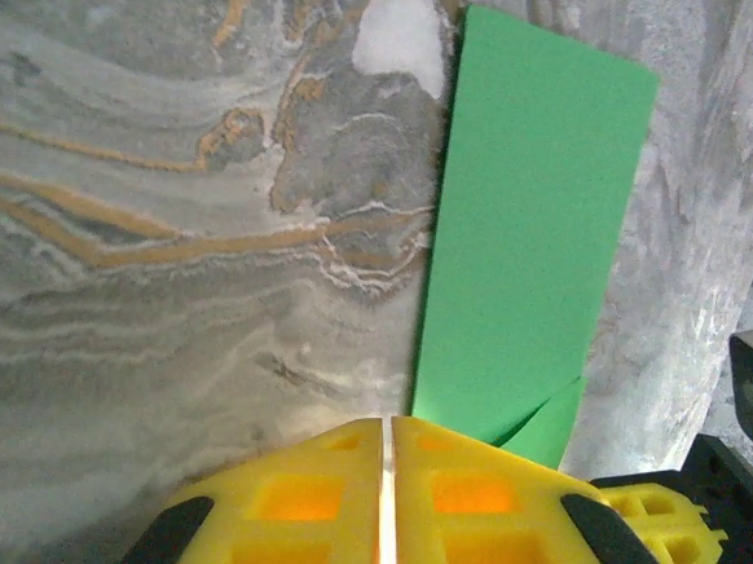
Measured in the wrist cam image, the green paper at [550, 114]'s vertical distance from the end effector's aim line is 5.0 cm up.
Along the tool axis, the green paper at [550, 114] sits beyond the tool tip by 5.2 cm.
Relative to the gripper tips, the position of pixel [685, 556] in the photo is lower.
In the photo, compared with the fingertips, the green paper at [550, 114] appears higher.
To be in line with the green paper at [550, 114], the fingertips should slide 3.8 cm to the right.
